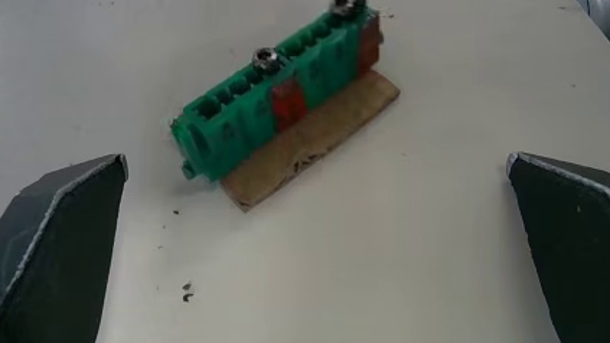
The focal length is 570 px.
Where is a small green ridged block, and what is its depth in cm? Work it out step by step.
Location: (232, 118)
Edges: (184, 156), (377, 13)
Size in the image = √((377 − 184)² + (156 − 13)²) = 240 px
Actual size ≈ 4.8 cm
Distance = focal length × actual size / size in the image = 570 × 4.8 / 240 = 11.4 cm
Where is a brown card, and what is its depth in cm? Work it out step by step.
Location: (325, 128)
Edges: (229, 197), (388, 82)
Size in the image = √((388 − 229)² + (197 − 82)²) = 196 px
Actual size ≈ 4.3 cm
Distance = focal length × actual size / size in the image = 570 × 4.3 / 196 = 12.5 cm
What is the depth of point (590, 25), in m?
0.13
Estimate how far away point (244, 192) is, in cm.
11.1
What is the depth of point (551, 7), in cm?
13.3
